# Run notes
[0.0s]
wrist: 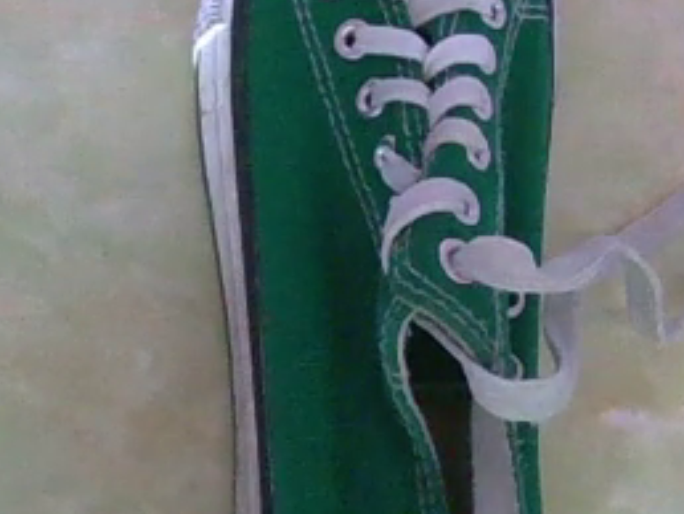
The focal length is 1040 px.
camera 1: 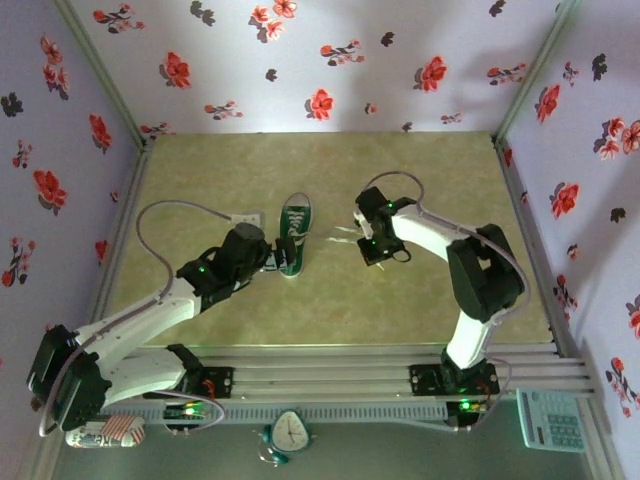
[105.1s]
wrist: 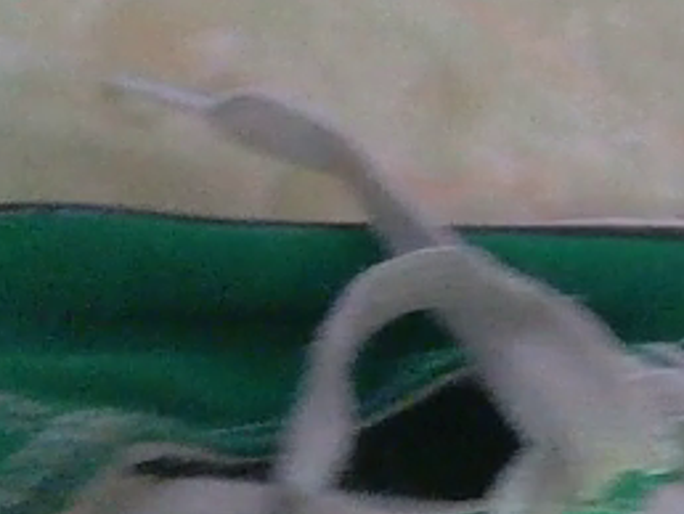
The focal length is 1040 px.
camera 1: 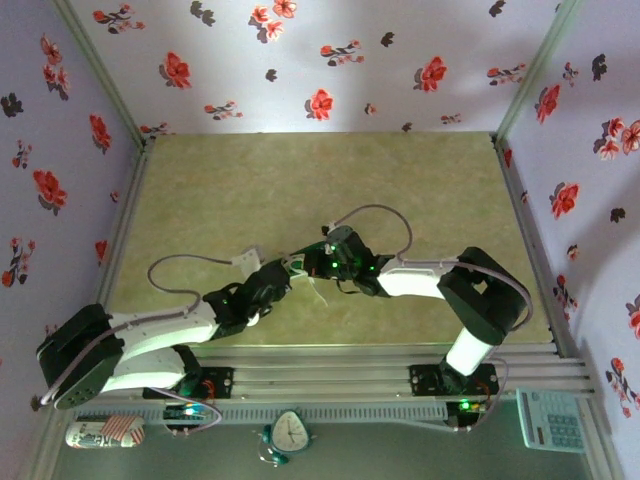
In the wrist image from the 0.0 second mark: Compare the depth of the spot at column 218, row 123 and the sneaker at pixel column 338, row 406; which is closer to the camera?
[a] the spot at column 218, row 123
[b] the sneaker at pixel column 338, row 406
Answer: b
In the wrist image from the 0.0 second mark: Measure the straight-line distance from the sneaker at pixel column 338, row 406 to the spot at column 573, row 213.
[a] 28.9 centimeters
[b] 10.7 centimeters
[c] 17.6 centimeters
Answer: b
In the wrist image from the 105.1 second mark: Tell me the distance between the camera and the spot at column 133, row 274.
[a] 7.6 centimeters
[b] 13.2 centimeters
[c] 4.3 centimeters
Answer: b
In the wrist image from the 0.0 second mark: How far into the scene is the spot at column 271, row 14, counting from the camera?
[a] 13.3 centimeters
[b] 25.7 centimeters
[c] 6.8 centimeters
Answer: b
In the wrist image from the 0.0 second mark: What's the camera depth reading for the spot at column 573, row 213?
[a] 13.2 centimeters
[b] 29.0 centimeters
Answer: b
